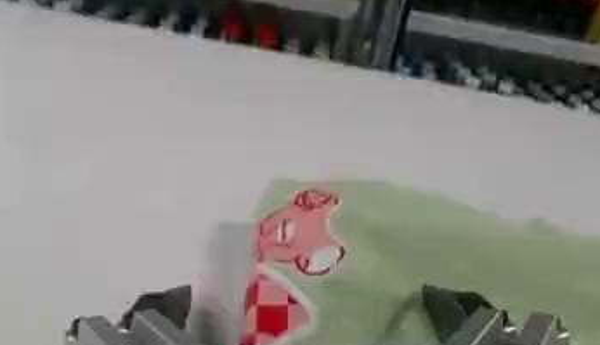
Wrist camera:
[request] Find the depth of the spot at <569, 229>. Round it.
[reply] It's about 14 inches away.
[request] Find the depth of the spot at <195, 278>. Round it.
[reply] It's about 10 inches away.
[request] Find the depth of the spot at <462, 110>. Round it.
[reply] It's about 20 inches away.
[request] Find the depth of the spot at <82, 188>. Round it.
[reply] It's about 11 inches away.
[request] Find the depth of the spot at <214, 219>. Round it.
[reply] It's about 11 inches away.
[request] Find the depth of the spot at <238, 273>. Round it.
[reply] It's about 10 inches away.
